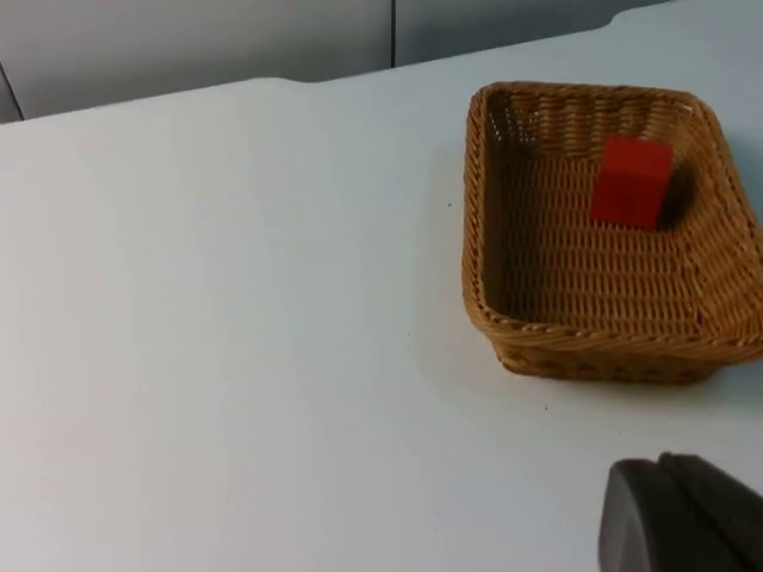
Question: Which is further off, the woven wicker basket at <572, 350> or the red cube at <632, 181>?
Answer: The red cube.

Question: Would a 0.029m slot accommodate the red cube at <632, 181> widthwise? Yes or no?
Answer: no

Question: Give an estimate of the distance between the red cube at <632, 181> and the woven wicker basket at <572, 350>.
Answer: I'd say 17.6cm.

